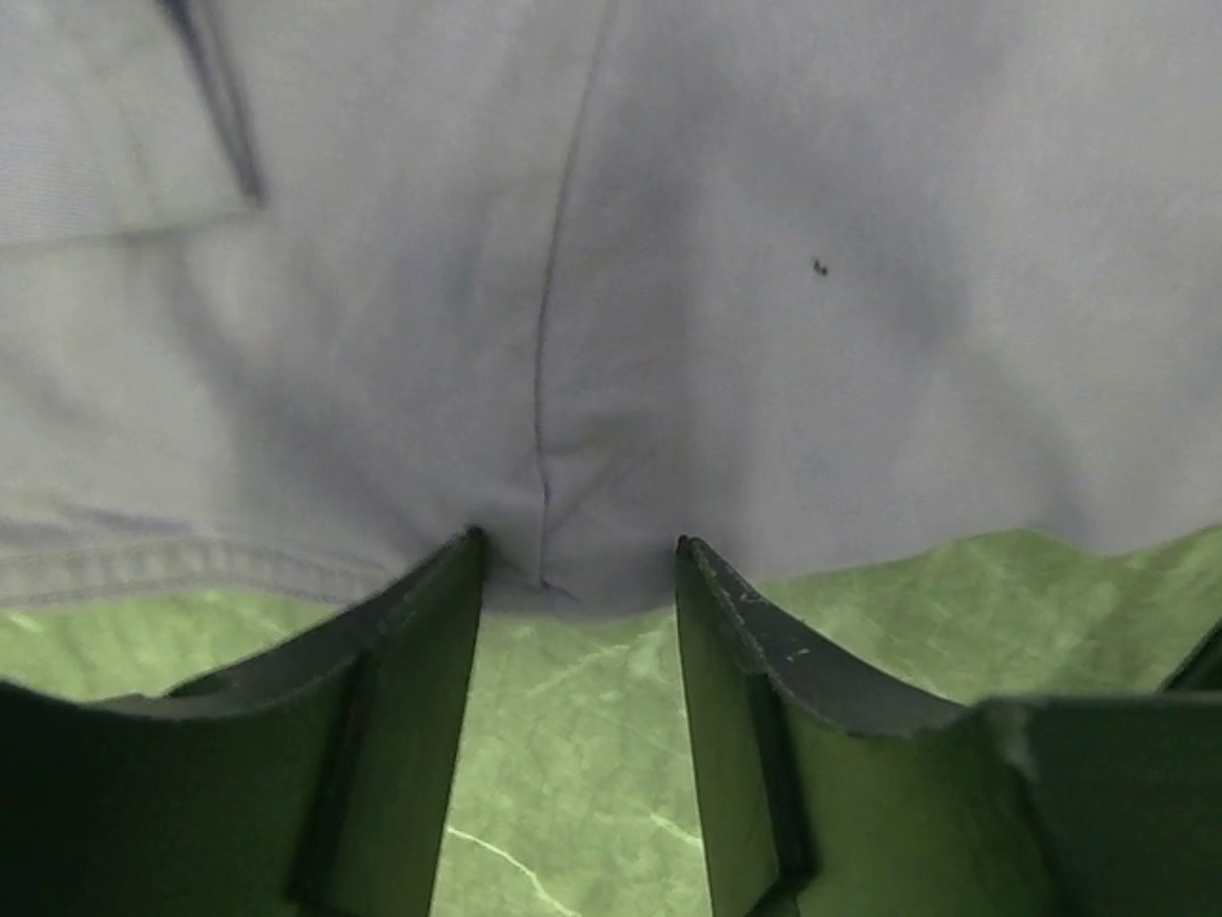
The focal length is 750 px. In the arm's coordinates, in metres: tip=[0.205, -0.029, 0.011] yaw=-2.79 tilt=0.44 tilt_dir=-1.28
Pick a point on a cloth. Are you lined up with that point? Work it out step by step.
Cloth: pixel (812, 285)
Spot straight below the gripper: (579, 539)
Gap right in the picture ~ 0.042 m
Gap up in the picture ~ 0.053 m
Picture right, in the arm's axes = (cos(yaw), sin(yaw)) = (cos(-2.79), sin(-2.79)) = (-0.939, -0.344)
Picture up, in the arm's axes = (-sin(yaw), cos(yaw)) = (0.344, -0.939)
Move = gap right * picture right + gap up * picture up = 0.042 * (-0.939, -0.344) + 0.053 * (0.344, -0.939) = (-0.021, -0.064) m
Goal = tip + move = (0.205, -0.029) + (-0.021, -0.064) = (0.184, -0.093) m
Distance to move = sqrt((-0.021)**2 + (-0.064)**2) = 0.067 m
Lined up (within 0.02 m)? 0.067 >= 0.02, so no
